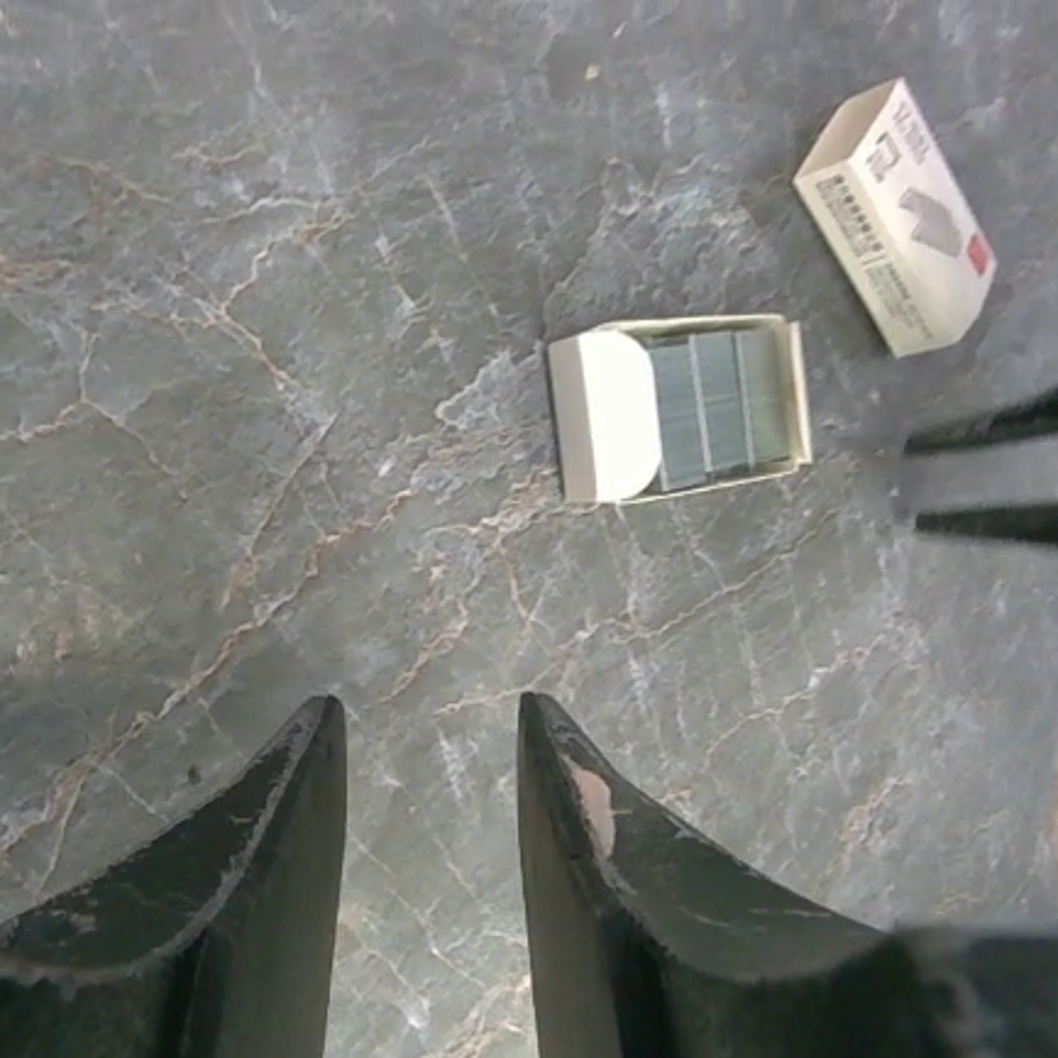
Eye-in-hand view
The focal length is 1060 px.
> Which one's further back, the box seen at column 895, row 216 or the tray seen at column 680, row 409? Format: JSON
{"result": "box"}
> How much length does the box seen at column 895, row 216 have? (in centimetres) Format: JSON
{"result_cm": 6.0}
